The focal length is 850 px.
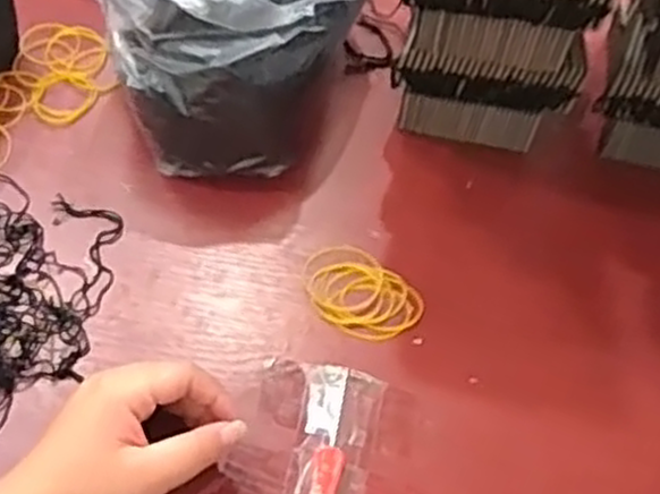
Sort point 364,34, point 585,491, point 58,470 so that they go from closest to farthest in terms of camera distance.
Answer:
point 58,470, point 585,491, point 364,34

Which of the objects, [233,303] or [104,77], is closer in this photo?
[233,303]

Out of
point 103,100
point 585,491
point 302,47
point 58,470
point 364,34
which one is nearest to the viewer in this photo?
point 58,470

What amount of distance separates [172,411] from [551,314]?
23.8 cm

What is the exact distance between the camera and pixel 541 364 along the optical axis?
518 millimetres

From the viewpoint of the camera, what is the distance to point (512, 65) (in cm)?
56.9

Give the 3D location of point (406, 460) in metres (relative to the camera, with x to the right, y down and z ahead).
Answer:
(0.040, 0.117, 0.473)

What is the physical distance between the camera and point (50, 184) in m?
0.551

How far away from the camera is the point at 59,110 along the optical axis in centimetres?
60.1

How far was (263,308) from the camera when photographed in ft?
1.696

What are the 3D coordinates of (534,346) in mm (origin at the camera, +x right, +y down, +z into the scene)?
(116, 59, 524)

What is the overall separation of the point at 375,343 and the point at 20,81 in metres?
0.327

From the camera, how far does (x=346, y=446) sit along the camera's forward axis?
0.467 m

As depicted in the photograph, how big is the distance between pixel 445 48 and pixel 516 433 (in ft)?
0.794

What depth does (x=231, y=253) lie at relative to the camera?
54.2cm

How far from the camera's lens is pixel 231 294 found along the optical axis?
0.521 m

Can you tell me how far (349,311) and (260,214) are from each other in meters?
0.095

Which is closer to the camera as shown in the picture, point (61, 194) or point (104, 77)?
point (61, 194)

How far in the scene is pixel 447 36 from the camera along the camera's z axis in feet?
1.845

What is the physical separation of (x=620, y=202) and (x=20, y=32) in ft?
1.458

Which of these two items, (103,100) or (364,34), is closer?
(103,100)

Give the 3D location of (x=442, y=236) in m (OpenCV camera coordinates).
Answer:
(0.069, -0.006, 0.572)

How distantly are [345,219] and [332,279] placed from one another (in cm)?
5.3
